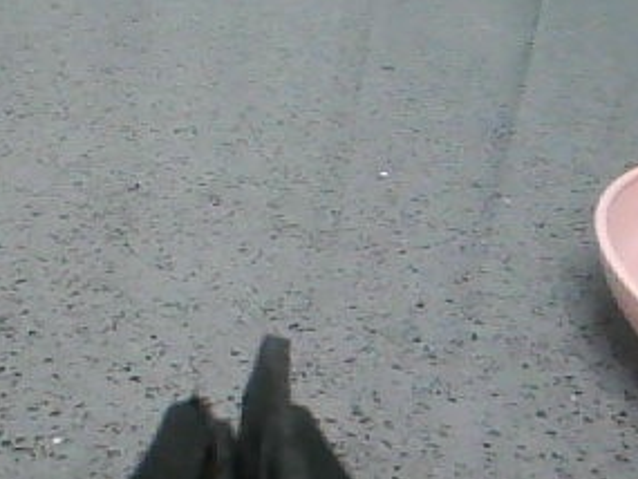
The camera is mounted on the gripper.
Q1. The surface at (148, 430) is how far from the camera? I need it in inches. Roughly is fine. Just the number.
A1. 10

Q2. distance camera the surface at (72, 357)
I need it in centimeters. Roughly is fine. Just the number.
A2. 27

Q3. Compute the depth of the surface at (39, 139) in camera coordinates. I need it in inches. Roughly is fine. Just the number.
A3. 15

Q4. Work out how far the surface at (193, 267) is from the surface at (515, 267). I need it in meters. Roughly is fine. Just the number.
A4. 0.10

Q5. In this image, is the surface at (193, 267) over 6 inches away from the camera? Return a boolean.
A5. True

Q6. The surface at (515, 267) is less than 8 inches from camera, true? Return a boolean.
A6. False

